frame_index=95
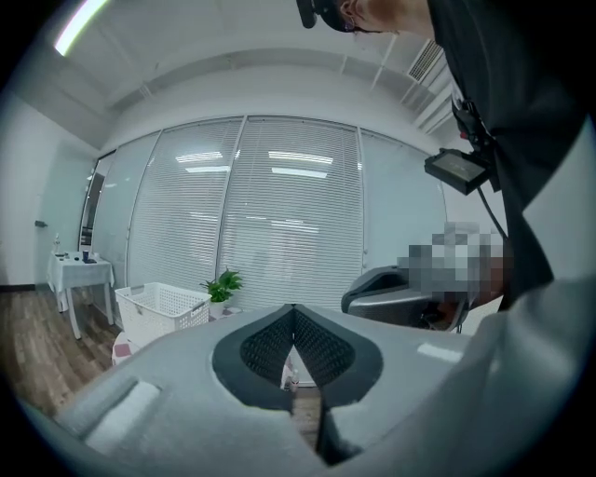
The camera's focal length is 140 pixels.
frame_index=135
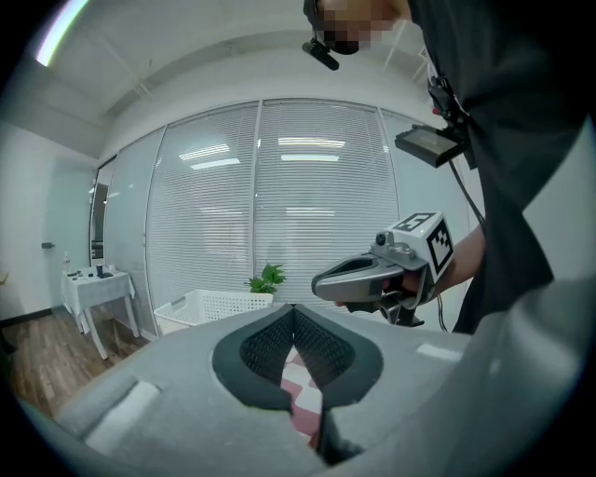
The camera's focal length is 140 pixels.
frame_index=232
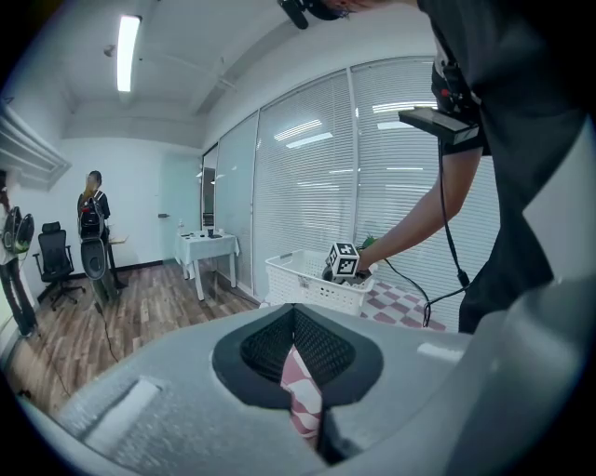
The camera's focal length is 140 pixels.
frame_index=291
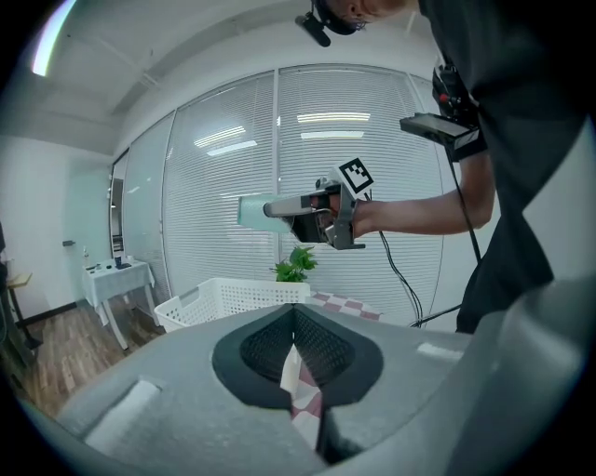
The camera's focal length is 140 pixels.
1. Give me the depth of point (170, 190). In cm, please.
97.2 cm
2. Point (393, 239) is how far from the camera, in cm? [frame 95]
105.7 cm
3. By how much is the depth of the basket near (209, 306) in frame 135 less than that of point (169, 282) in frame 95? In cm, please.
41.2 cm
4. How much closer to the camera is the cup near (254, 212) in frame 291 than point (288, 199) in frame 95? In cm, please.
80.5 cm
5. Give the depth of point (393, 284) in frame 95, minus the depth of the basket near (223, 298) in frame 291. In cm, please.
-30.7 cm
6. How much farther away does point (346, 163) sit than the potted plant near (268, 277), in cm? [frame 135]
15.8 cm
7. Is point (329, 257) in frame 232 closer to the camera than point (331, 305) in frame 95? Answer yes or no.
Yes
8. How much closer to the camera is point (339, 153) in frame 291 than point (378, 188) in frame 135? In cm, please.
16.8 cm
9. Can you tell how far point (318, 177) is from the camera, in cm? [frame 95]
107.8 cm
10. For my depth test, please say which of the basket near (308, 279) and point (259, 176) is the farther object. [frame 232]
Point (259, 176)
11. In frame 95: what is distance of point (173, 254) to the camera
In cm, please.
94.6 cm
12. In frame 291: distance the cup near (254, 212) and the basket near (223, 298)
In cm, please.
40.2 cm
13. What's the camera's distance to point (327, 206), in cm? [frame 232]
103.0 cm
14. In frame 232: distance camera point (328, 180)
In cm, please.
100.2 cm
